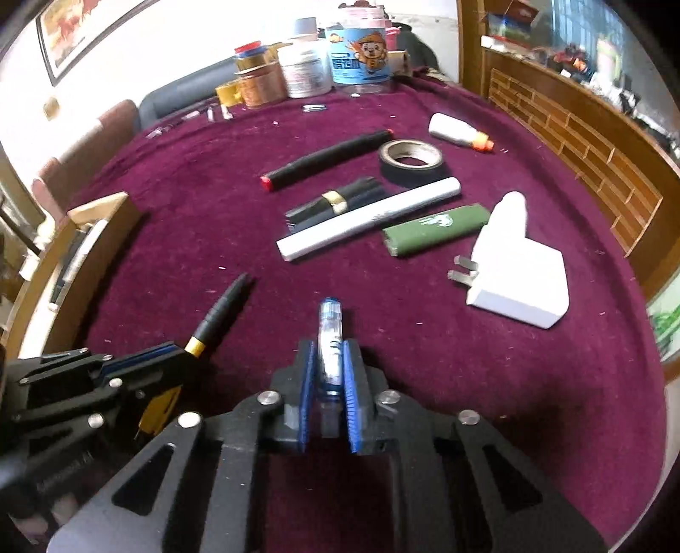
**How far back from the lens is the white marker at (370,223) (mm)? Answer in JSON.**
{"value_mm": 165}

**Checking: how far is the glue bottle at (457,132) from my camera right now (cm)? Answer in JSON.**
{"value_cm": 21.4}

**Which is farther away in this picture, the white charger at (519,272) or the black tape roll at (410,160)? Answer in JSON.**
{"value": "black tape roll"}

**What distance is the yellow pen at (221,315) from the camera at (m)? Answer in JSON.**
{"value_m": 0.143}

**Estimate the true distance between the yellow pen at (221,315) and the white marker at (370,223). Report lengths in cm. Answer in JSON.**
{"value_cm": 10.8}

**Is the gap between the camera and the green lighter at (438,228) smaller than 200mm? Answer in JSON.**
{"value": true}

